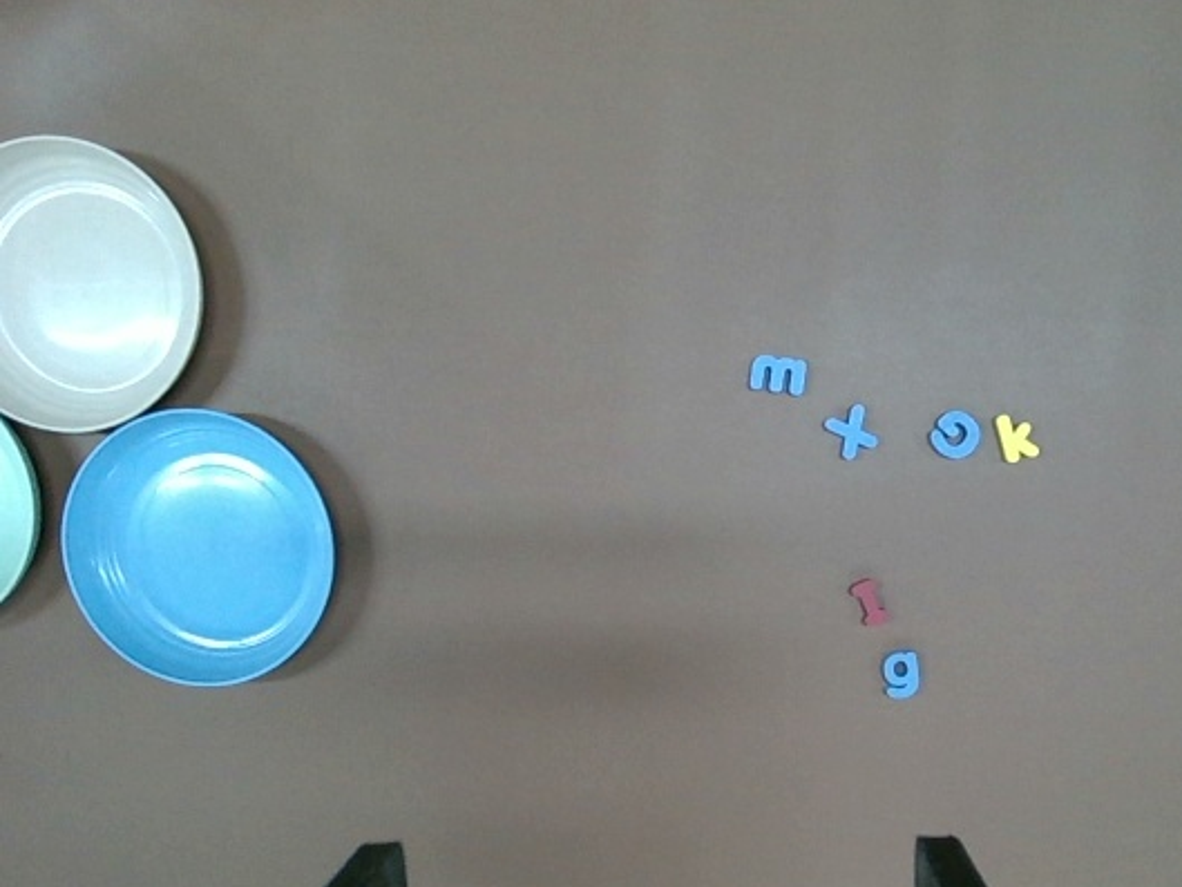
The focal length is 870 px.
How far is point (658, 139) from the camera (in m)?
0.581
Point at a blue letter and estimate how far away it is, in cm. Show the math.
Pixel: (771, 372)
Edges: (752, 370), (805, 378)
Size in the image = sqrt((805 - 752)^2 + (378 - 370)^2) = 54 px
Actual size ≈ 3.7 cm
Distance = focal length * actual size / size in the image = 870 * 3.7 / 54 = 59.6 cm
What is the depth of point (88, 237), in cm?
60.7
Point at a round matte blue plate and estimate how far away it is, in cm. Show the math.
Pixel: (195, 532)
Edges: (197, 409), (197, 684)
Size in the image = 684 - 409 = 275 px
Actual size ≈ 19.9 cm
Distance = focal length * actual size / size in the image = 870 * 19.9 / 275 = 63.0 cm
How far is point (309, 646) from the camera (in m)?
0.636
